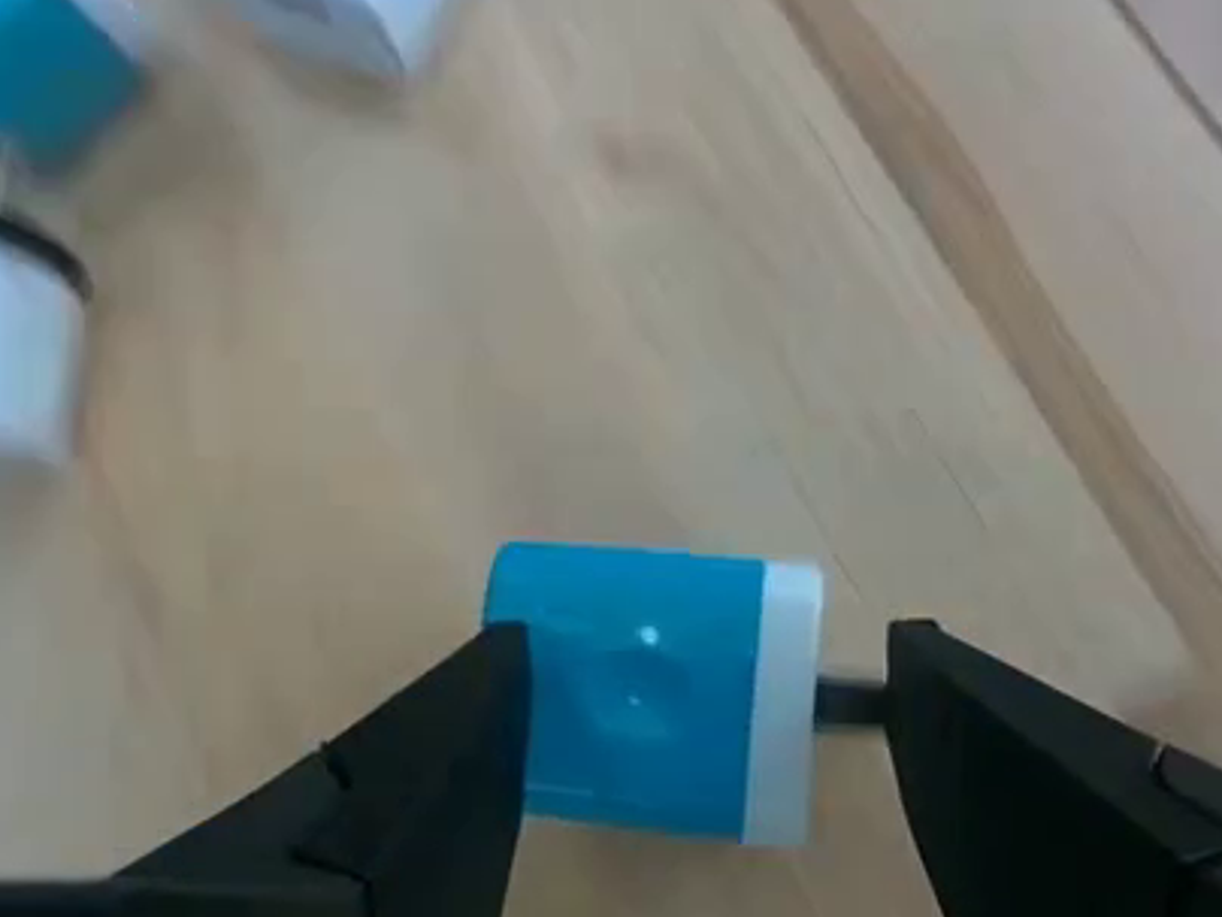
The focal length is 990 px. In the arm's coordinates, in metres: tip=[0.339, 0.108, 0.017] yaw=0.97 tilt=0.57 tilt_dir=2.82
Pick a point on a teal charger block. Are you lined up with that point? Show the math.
Teal charger block: at (648, 694)
Going straight down, the gripper lands at: (731, 681)
Error right in the image ≈ -0.009 m
Error up in the image ≈ 0.000 m
Image right, in the arm's axes = (cos(yaw), sin(yaw)) = (cos(0.97), sin(0.97)) = (0.565, 0.825)
Image up, in the arm's axes = (-sin(yaw), cos(yaw)) = (-0.825, 0.565)
Move = error right × image right + error up × image up = -0.009 × (0.565, 0.825) + 0.000 × (-0.825, 0.565) = (-0.005, -0.007) m
Target = tip + move = (0.339, 0.108) + (-0.005, -0.007) = (0.334, 0.101) m
Length of the move = √((-0.005)² + (-0.007)²) = 0.009 m
Lined up (within 0.02 m)? 0.009 < 0.02, so yes
